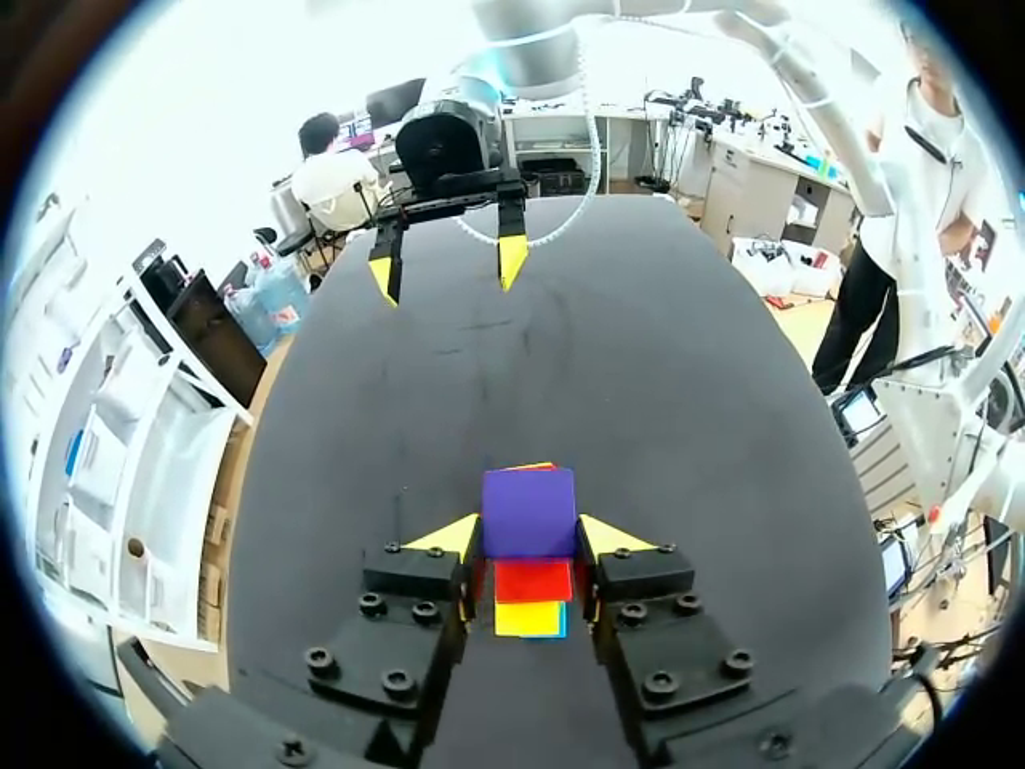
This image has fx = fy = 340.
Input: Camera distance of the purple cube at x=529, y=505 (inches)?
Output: 4.1 inches, roughly.
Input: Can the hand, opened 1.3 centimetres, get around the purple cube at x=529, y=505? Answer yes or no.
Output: no
